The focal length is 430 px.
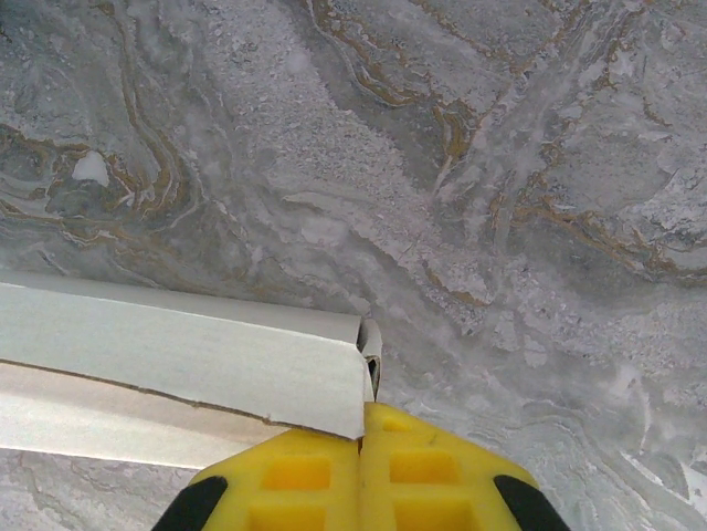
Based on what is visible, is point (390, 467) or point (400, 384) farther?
point (400, 384)

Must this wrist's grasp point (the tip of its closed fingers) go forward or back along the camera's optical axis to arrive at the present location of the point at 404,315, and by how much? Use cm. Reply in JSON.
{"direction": "forward", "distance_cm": 13.0}

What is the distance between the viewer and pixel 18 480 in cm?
23.1

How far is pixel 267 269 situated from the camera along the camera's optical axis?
0.749 feet

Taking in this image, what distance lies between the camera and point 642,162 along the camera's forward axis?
0.22 metres

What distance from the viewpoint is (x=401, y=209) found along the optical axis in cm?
22.5

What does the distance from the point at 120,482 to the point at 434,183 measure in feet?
0.76

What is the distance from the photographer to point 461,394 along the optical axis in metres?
0.22

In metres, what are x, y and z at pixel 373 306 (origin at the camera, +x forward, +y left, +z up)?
(0.224, -0.010, -0.021)

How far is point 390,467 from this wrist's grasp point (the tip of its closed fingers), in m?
0.03

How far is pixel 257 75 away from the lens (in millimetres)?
233

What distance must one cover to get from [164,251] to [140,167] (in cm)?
4.8

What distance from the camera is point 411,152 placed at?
0.23m

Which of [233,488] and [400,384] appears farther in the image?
[400,384]

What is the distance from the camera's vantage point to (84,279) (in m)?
0.23

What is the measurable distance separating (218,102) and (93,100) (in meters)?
0.07

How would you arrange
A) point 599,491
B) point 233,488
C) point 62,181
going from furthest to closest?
point 62,181 > point 599,491 > point 233,488

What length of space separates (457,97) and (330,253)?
0.11 meters

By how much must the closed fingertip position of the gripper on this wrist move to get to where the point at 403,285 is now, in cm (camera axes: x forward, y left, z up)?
(13.0, -2.4, 2.5)

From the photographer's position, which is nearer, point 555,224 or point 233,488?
point 233,488

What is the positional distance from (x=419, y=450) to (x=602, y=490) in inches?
7.84

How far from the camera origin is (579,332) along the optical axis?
8.56 inches

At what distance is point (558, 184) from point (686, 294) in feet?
0.28

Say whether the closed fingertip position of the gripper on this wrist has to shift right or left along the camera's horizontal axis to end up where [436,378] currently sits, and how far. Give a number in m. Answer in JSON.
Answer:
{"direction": "right", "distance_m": 0.041}

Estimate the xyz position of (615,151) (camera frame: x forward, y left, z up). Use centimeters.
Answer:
(22.0, -13.4, 5.9)

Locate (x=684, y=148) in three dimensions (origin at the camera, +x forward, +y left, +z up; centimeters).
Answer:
(21.8, -16.8, 6.0)

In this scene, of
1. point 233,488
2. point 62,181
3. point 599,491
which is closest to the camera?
point 233,488
